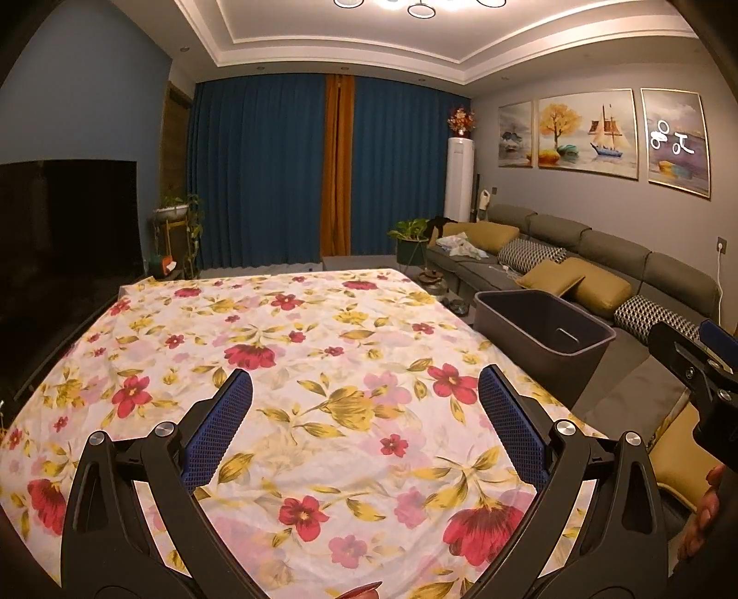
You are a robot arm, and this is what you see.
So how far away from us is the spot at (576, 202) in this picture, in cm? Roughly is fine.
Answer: I'd say 190 cm.
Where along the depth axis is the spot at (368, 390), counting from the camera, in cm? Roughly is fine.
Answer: 33 cm, roughly.
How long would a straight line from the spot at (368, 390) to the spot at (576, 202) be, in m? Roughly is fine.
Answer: That's roughly 2.63 m.
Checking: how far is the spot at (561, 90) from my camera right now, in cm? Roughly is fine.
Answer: It's 166 cm away.
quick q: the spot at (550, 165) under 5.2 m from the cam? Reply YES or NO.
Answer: YES
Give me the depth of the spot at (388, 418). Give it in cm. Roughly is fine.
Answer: That's 29 cm.
